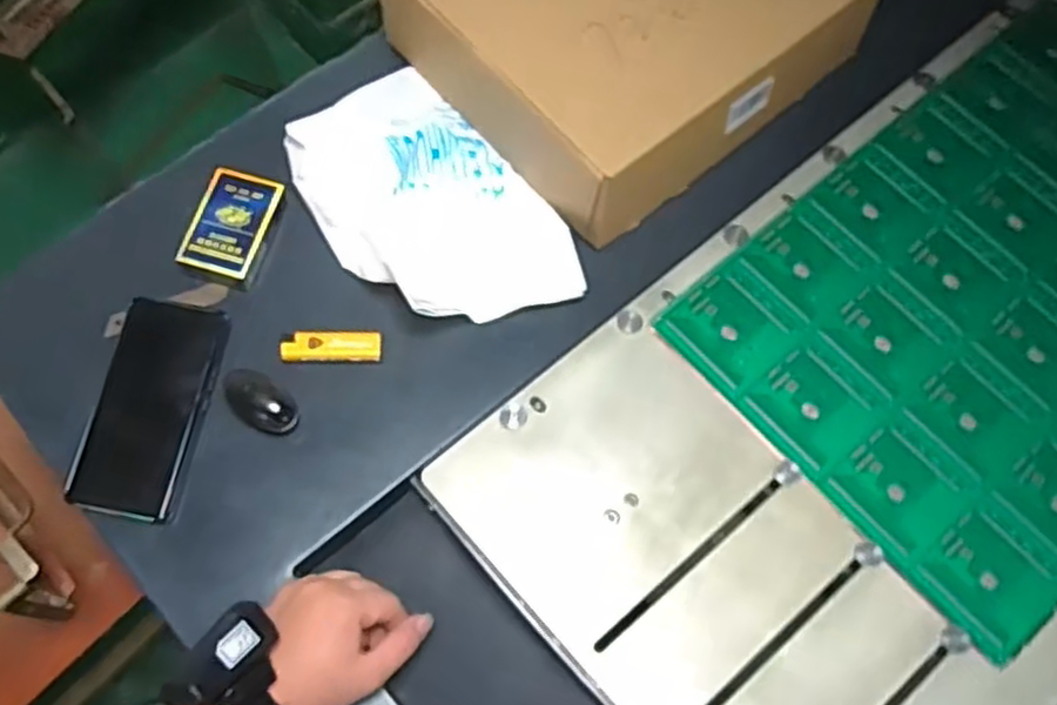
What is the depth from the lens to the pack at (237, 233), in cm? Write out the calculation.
Edge pixels: (252, 174), (207, 274)
Physical size across the line of sight ≈ 8.6 cm
Size in pixels = √((252 − 207)² + (274 − 174)²) = 110 px
Focal length ≈ 810 px
Depth = focal length × physical size ÷ size in pixels = 810 × 8.6 ÷ 110 = 63.3 cm
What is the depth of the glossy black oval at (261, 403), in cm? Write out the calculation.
Edge pixels: (226, 375), (293, 431)
Physical size across the line of sight ≈ 6.4 cm
Size in pixels = √((293 − 226)² + (431 − 375)²) = 87 px
Depth = focal length × physical size ÷ size in pixels = 810 × 6.4 ÷ 87 = 59.6 cm
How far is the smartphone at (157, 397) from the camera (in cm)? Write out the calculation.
Edge pixels: (184, 303), (110, 515)
Physical size across the line of sight ≈ 16.6 cm
Size in pixels = √((184 − 110)² + (515 − 303)²) = 225 px
Depth = focal length × physical size ÷ size in pixels = 810 × 16.6 ÷ 225 = 59.8 cm
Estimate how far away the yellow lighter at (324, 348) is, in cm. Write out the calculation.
Edge pixels: (279, 346), (382, 346)
Physical size across the line of sight ≈ 7.9 cm
Size in pixels = 382 − 279 = 103 px
Depth = focal length × physical size ÷ size in pixels = 810 × 7.9 ÷ 103 = 62.1 cm
